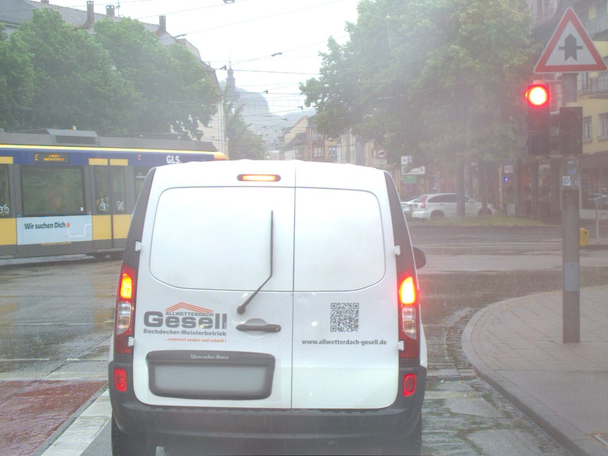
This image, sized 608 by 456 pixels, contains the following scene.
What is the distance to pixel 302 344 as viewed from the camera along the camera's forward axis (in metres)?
6.83

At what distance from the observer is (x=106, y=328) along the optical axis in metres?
6.85

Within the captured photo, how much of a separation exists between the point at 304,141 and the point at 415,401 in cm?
148

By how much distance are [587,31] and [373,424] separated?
8.96 m

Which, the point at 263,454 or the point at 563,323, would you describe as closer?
the point at 263,454

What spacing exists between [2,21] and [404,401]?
248ft

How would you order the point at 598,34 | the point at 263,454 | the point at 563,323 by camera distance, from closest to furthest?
the point at 263,454, the point at 598,34, the point at 563,323

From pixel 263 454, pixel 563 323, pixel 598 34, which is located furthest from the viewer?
pixel 563 323

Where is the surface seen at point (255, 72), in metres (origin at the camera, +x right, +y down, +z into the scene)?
(-0.25, -0.82, 6.86)

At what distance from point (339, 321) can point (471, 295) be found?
717 mm

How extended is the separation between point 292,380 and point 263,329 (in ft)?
1.01

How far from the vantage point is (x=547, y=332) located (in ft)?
53.2

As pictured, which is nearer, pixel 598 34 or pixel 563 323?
pixel 598 34

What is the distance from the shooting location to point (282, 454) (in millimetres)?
6794

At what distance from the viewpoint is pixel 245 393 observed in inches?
269

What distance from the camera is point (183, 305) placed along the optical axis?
6872mm

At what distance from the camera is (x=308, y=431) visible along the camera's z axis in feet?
22.0

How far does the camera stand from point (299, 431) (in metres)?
6.70

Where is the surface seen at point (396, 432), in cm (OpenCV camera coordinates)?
(49, 107, 682)

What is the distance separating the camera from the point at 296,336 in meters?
6.86

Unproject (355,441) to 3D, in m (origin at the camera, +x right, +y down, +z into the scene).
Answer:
(0.27, 1.11, 6.81)

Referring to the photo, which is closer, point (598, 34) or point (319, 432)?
point (319, 432)

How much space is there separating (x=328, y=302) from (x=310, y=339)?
22 centimetres
